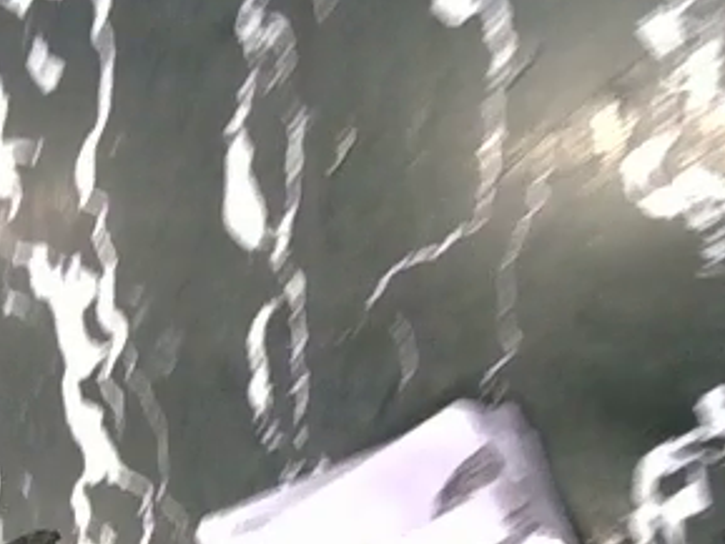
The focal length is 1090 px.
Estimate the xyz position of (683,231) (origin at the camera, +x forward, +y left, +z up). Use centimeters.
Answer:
(24.5, -7.2, 0.9)

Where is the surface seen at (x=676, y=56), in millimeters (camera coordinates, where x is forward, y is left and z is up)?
(244, -69, 47)

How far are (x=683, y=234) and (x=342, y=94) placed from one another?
0.087 m

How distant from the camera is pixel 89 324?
292mm

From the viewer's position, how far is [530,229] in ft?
0.838

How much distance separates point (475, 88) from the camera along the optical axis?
25.8cm

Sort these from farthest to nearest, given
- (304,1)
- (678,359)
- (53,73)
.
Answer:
(53,73)
(304,1)
(678,359)

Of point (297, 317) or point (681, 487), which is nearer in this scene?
point (681, 487)

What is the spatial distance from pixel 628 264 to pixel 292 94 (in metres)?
0.091

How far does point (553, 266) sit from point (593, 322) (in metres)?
0.016

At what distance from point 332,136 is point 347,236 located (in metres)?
0.024

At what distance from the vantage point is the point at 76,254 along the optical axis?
29.2 centimetres

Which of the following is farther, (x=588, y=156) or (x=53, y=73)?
(x=53, y=73)

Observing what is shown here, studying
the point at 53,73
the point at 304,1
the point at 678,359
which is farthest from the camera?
the point at 53,73

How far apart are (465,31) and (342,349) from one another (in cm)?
8.1

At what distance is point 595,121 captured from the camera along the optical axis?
25.0cm

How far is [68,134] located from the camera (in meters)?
0.291

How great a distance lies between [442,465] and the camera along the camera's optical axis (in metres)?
0.248

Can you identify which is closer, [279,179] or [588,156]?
[588,156]

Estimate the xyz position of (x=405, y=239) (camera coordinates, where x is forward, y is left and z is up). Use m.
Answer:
(0.264, -0.011, 0.007)

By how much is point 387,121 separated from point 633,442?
0.095 meters

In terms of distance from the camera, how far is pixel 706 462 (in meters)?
0.245

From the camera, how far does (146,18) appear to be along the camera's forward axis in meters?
0.282
